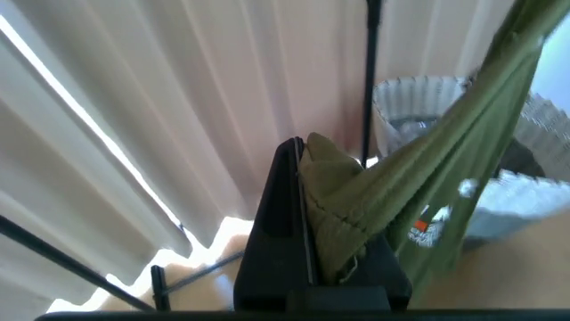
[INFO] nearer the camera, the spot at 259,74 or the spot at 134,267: spot at 259,74
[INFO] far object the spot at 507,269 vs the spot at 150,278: spot at 150,278
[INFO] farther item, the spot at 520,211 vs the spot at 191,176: spot at 191,176
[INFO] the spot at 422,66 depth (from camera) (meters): 0.97
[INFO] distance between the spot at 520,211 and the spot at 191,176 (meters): 0.85
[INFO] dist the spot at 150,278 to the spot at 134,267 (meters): 0.08
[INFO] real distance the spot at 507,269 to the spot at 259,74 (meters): 0.93
